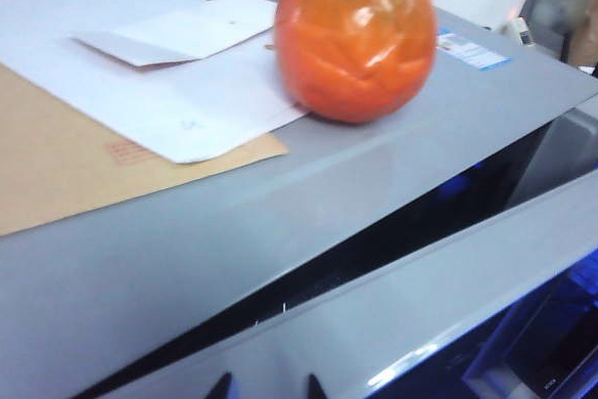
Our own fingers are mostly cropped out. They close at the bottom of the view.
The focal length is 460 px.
For the arm to point straight at the orange, its up/down shift in the gripper's own frame is 4.6 centimeters up.
The lateral move that lines the hand up with the orange is 2.3 centimeters right.
The forward distance from the fingertips along the tool axis to the orange is 12.9 centimeters.
